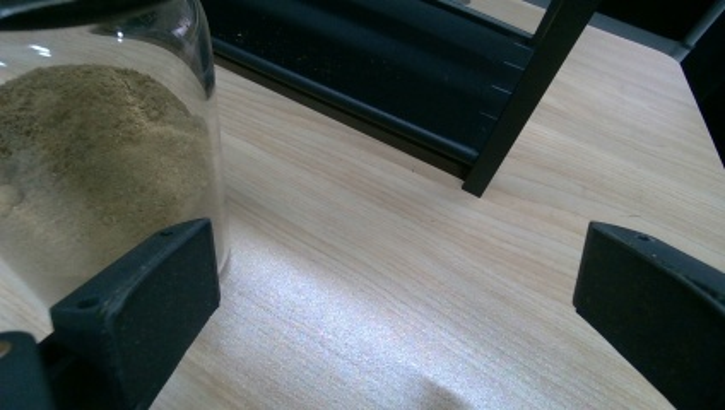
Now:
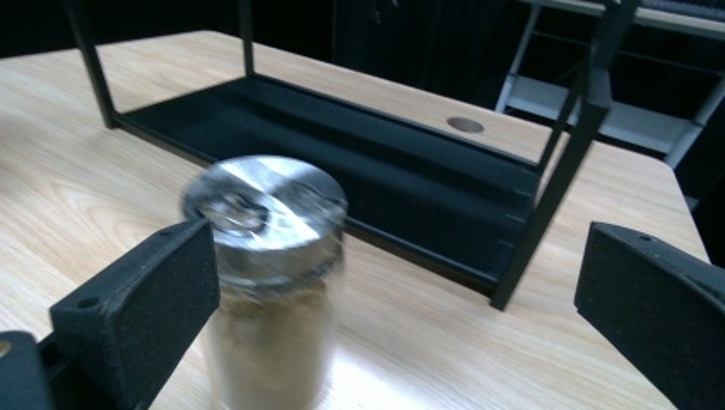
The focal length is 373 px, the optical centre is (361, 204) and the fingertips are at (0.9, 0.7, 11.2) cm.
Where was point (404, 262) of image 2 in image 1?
[355, 132]
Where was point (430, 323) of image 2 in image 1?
[380, 206]
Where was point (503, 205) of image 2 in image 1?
[488, 76]
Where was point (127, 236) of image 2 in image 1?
out of view
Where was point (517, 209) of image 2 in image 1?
[504, 81]
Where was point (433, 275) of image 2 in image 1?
[392, 150]
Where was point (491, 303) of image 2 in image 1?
[464, 186]
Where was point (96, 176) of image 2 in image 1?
out of view
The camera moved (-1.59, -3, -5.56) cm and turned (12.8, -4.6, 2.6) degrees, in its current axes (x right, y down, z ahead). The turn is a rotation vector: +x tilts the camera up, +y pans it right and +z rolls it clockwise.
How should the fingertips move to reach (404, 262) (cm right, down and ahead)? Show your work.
Same point in image 1: (355, 132)
Lens distortion: small
With the camera's turn undone = (355, 132) rotated by (-12.8, 4.6, -2.6) degrees = (384, 216)
Shift in y = 216 - 262 = -46 px
Pixels from centre = 216 - 204 = 12 px
Depth = (focal length * move down - pixels from centre * move ahead) / shift = (373 * (-3) - 12 * (-5.56)) / (-46) = (-1119 - (-66.72)) / (-46) = -1052.28 / (-46) = 22.9 cm
Right of the camera = (x - centre x) * depth / focal length = (404 - 361) * 22.9 / 373 = 2.6 cm
Down from the camera = (y - centre y) * depth / focal length = (262 - 204) * 22.9 / 373 = 3.6 cm
Offset = (right, down, depth) - fingertips = (2.6, 3.6, 22.9) - (0.9, 0.7, 11.2) = (1.7, 2.9, 11.7) cm
Between the fingers? no
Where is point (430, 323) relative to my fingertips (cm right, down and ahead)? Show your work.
Same point in image 1: (380, 206)
Lens distortion: small
With the camera's turn undone = (380, 206) rotated by (-12.8, 4.6, -2.6) degrees = (413, 290)
Shift in y = 290 - 323 = -33 px
Pixels from centre = 290 - 204 = 86 px
Depth = (focal length * move down - pixels from centre * move ahead) / shift = (373 * (-3) - 86 * (-5.56)) / (-33) = (-1119 - (-478.16)) / (-33) = -640.84 / (-33) = 19.4 cm
Right of the camera = (x - centre x) * depth / focal length = (430 - 361) * 19.4 / 373 = 3.6 cm
Down from the camera = (y - centre y) * depth / focal length = (323 - 204) * 19.4 / 373 = 6.2 cm
Offset = (right, down, depth) - fingertips = (3.6, 6.2, 19.4) - (0.9, 0.7, 11.2) = (2.7, 5.5, 8.2) cm
Between the fingers? no
